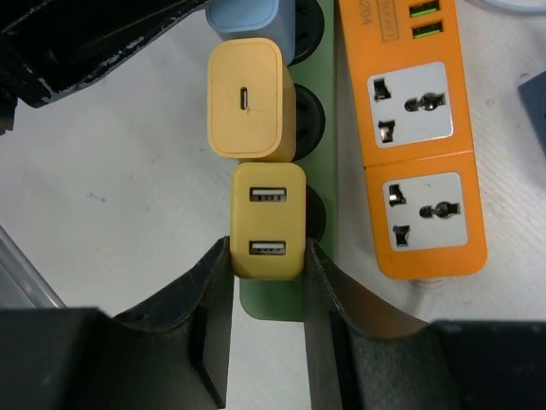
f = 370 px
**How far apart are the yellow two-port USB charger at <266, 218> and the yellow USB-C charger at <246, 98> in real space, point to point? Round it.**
around 0.04 metres

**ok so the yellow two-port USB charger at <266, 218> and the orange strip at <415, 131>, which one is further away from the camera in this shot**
the orange strip

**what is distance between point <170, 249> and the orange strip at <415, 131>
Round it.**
around 0.17 metres

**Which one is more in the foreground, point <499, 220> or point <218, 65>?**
point <218, 65>

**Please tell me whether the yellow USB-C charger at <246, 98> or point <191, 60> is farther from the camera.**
point <191, 60>

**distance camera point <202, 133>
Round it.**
around 0.23 metres

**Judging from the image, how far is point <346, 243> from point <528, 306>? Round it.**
around 0.10 metres

